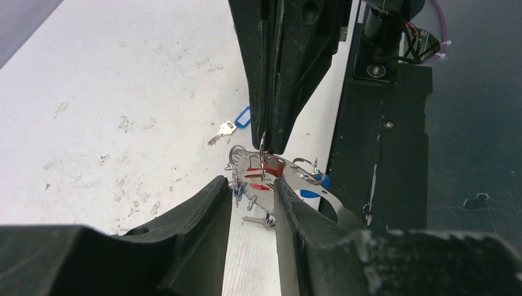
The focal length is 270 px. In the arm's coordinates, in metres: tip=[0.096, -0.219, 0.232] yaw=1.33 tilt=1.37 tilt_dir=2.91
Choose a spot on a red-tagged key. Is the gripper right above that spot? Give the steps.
Red-tagged key: at (259, 176)
Going straight down, the gripper lands at: (270, 244)
Gap right in the image ≈ 0.003 m
Gap up in the image ≈ 0.013 m
Image right, in the arm's axes = (cos(yaw), sin(yaw)) = (cos(1.33), sin(1.33)) = (0.238, 0.971)
Image up, in the arm's axes = (-sin(yaw), cos(yaw)) = (-0.971, 0.238)
Move = gap right × image right + gap up × image up = 0.003 × (0.238, 0.971) + 0.013 × (-0.971, 0.238) = (-0.012, 0.006) m
Goal = tip + move = (0.096, -0.219) + (-0.012, 0.006) = (0.084, -0.213) m
Length of the move = √((-0.012)² + 0.006²) = 0.013 m
Lined up (within 0.02 m)? 0.013 < 0.02, so yes
